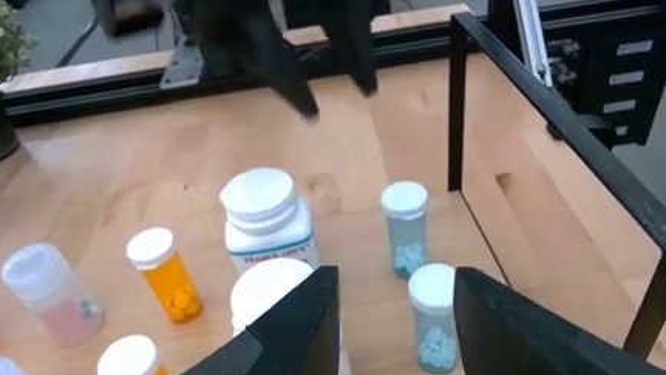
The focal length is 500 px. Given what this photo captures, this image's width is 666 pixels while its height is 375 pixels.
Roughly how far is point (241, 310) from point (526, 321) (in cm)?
15.2

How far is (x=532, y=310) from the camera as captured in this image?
8.0cm

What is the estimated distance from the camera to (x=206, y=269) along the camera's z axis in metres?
0.35

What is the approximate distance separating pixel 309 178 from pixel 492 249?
0.22 m

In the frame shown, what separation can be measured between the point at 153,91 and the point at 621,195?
610 millimetres

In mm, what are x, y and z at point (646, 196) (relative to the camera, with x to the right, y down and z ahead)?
(99, 3, 153)

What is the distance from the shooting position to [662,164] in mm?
1818

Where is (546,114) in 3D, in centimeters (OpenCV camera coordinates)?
(8.5, -2.9, 19.7)

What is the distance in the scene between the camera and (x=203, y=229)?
455 mm

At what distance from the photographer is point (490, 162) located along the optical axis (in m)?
0.31

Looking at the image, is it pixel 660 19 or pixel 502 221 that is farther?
pixel 660 19

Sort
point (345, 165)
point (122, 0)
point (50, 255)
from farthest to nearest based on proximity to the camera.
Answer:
point (345, 165) > point (50, 255) > point (122, 0)

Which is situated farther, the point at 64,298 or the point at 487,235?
the point at 487,235

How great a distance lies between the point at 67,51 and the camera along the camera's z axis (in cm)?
322.0

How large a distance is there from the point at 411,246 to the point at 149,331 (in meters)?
0.17

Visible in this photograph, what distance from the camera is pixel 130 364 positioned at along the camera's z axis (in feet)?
0.73

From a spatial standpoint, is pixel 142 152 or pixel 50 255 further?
pixel 142 152

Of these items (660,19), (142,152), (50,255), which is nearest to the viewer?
(50,255)

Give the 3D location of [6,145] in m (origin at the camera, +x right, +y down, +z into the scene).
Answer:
(-0.390, -0.050, 0.609)

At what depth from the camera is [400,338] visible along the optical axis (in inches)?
11.08

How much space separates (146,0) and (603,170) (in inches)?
8.03

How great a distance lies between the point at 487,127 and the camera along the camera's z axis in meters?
0.31

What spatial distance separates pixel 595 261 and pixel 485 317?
5.08 inches
